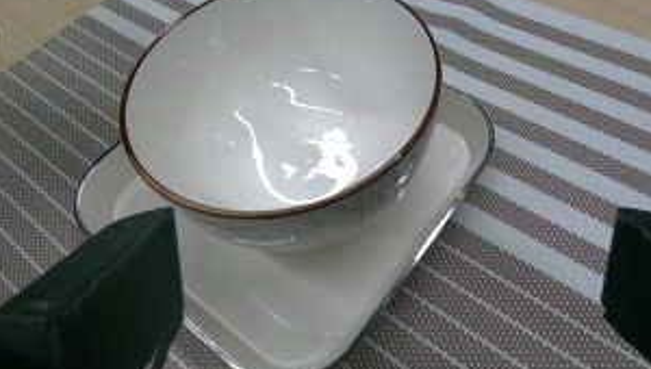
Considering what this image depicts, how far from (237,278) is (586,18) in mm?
235

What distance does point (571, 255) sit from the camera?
0.610 feet

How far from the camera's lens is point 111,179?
23.2 cm

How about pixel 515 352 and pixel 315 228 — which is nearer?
pixel 315 228

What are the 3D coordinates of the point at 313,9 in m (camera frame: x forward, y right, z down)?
(0.202, -0.005, -0.074)

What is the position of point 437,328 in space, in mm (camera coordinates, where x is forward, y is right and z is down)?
(179, 43, 56)

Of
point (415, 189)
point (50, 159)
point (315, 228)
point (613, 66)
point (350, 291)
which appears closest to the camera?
point (315, 228)

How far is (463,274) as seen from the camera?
0.620 feet

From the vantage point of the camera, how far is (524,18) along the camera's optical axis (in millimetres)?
265

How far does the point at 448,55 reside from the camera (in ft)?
0.846

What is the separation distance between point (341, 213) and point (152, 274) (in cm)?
7.5

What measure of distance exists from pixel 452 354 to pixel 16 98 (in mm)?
287

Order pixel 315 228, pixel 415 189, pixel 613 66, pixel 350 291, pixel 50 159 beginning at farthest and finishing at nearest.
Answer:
1. pixel 50 159
2. pixel 613 66
3. pixel 415 189
4. pixel 350 291
5. pixel 315 228

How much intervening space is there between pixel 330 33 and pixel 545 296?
0.454ft

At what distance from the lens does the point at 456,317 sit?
180mm

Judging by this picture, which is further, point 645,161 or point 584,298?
point 645,161

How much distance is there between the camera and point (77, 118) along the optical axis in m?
0.275

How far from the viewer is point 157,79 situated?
189mm

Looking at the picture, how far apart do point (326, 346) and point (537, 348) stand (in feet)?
0.258

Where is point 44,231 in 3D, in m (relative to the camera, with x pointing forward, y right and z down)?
(0.235, -0.136, 0.023)

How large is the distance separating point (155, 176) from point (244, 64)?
0.070 meters

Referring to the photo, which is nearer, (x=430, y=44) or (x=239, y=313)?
(x=430, y=44)

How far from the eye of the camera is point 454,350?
174 millimetres
